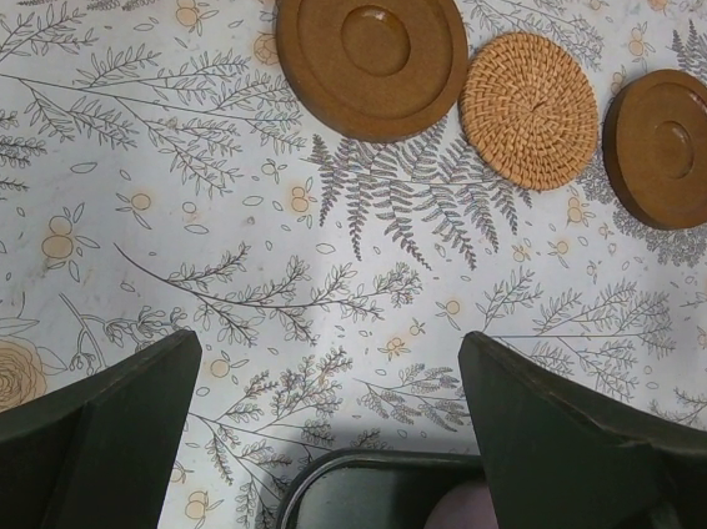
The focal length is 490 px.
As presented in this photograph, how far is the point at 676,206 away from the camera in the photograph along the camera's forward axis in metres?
0.334

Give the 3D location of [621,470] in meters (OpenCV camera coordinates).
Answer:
(0.037, 0.029, 0.067)

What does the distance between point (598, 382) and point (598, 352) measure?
0.064ft

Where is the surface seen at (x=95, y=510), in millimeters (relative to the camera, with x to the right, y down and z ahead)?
(-47, 45, 84)

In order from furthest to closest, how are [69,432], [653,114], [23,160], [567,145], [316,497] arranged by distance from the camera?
[653,114] > [567,145] > [316,497] > [23,160] > [69,432]

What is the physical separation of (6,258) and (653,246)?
1.258ft

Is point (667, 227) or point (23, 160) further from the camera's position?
point (667, 227)

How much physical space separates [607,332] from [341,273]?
0.187 metres

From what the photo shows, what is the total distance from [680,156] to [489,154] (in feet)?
0.508

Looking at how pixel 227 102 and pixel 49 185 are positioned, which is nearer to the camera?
pixel 49 185

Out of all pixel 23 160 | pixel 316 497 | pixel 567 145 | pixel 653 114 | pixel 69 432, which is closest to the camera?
pixel 69 432

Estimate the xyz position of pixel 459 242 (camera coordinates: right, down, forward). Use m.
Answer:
(0.062, -0.013, 0.287)

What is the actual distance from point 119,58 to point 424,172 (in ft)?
0.551

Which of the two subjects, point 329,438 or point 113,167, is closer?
point 113,167

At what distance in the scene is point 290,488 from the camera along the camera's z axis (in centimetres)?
22.3

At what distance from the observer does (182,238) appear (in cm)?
23.6

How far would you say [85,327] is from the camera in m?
0.219

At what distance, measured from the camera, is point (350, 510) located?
0.252m

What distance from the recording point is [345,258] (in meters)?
0.263

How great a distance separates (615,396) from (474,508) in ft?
0.466

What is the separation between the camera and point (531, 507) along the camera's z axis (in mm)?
97

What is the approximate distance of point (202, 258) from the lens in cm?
23.9

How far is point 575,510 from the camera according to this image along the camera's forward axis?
80 millimetres
